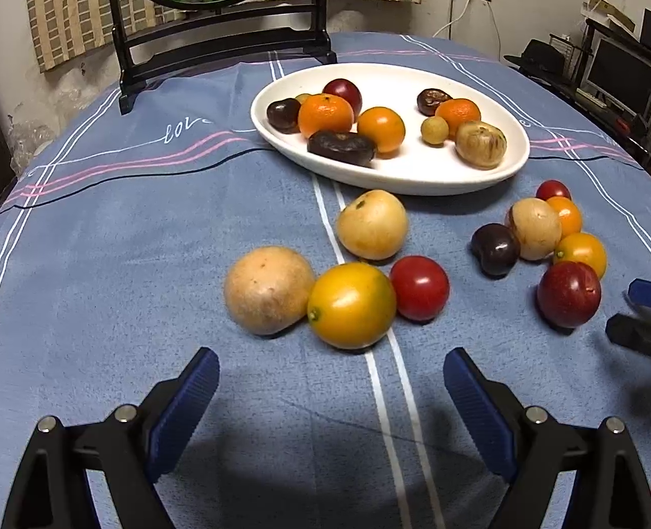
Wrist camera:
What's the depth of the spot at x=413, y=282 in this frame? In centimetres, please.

~14 centimetres

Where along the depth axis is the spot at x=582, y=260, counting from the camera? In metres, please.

~0.14 metres

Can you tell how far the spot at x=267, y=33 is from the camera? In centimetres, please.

~42 centimetres

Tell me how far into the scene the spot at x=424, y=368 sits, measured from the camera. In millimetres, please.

~136 millimetres

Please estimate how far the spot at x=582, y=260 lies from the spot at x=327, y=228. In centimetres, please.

~16 centimetres

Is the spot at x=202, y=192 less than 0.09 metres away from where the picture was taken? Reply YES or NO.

NO

